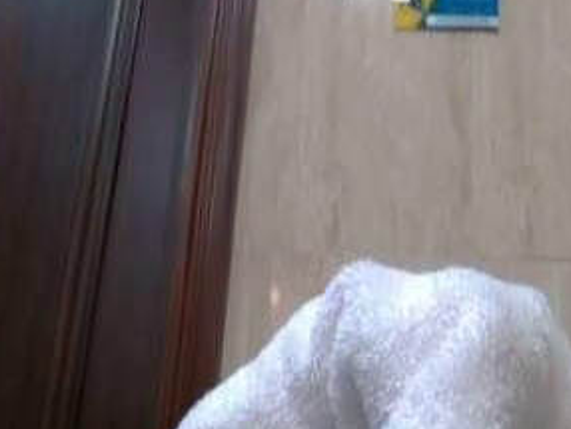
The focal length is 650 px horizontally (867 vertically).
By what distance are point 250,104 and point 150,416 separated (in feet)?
0.915

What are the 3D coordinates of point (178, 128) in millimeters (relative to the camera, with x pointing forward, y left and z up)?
(853, 129, 80)

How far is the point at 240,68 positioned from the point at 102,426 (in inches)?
12.97

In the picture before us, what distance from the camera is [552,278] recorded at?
59.2 centimetres

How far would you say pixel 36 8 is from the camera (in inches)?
37.34

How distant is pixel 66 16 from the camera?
936 mm

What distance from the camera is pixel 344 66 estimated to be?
2.358ft

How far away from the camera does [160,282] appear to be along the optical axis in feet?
2.589

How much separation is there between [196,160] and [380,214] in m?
0.199

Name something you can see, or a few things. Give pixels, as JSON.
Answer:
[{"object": "cloth", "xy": [432, 420]}]

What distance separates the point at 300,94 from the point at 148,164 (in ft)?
0.746

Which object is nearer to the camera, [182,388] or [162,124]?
[182,388]

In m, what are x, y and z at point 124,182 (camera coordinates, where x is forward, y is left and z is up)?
(0.839, 0.192, 0.028)

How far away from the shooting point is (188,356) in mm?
628

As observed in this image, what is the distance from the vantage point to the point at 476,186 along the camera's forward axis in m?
0.637

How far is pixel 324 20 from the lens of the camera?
74.6 centimetres
